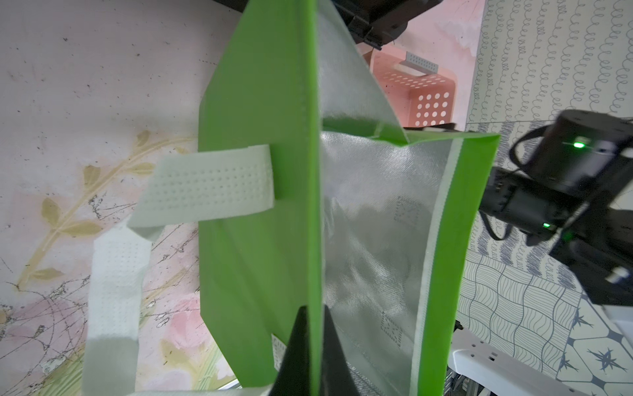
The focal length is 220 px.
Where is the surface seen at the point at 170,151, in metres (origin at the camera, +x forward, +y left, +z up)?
(0.254, 0.161, 0.044)

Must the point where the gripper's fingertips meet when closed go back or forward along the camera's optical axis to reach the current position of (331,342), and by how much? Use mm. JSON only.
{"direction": "back", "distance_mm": 23}

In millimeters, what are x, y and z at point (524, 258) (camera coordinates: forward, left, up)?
(575, -551, -159)

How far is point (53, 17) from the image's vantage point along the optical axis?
0.190m

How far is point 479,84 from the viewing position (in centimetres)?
62.4

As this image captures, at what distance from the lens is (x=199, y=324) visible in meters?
0.310

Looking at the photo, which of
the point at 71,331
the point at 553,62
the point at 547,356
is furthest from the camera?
the point at 547,356

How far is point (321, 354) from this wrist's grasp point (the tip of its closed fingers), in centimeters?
2.8

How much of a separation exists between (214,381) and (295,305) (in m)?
0.371

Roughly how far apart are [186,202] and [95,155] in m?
0.225

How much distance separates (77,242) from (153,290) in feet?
0.300

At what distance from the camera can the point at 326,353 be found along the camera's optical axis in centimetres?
6.8

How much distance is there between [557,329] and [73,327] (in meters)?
0.921

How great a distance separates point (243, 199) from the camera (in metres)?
0.083

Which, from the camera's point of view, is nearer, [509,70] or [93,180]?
[93,180]

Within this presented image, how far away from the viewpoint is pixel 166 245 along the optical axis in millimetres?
270

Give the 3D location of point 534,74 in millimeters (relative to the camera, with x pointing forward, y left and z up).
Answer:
(526, -528, 263)

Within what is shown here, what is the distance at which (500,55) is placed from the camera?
57.7 centimetres

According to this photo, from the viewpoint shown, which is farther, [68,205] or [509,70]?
[509,70]

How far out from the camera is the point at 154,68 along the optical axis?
0.231 m

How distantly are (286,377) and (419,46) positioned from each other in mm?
542

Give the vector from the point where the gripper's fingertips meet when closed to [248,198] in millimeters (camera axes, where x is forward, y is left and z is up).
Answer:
(-12, 24, 48)

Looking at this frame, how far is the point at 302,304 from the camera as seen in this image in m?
0.084

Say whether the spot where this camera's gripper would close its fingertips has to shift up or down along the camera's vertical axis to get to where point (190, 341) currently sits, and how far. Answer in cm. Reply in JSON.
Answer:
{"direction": "down", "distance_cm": 14.2}

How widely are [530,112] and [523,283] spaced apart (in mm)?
409

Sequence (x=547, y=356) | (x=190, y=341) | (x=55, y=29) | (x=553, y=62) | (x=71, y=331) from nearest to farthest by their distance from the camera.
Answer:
1. (x=55, y=29)
2. (x=71, y=331)
3. (x=190, y=341)
4. (x=553, y=62)
5. (x=547, y=356)
